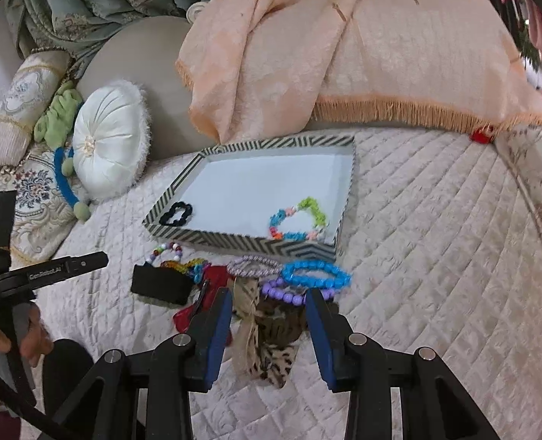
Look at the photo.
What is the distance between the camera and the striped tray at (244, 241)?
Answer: Its depth is about 11.3 inches.
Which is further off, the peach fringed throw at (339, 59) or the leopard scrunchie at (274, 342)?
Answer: That would be the peach fringed throw.
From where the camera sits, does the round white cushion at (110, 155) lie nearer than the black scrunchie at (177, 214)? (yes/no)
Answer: No
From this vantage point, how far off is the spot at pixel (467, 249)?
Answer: The camera is 8.2 inches from the spot at pixel (467, 249).
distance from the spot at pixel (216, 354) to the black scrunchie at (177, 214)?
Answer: ~15.0 inches
